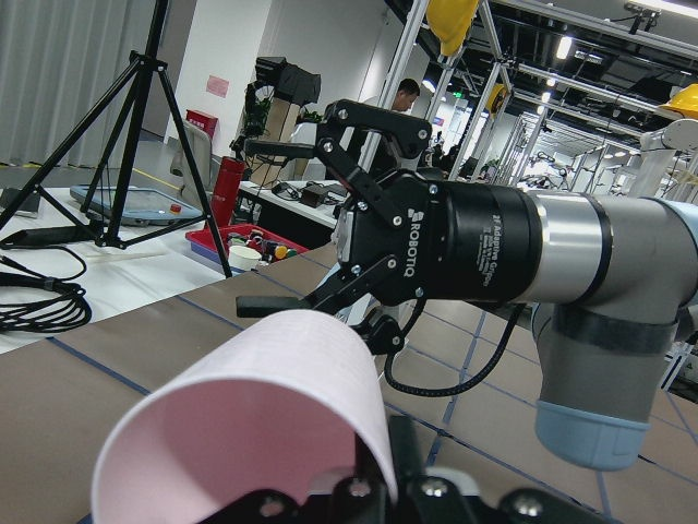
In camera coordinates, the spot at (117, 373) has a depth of 602 mm.
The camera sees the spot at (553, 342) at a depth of 375 mm.
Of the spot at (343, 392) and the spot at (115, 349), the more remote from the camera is the spot at (115, 349).
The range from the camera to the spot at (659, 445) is 940 mm.
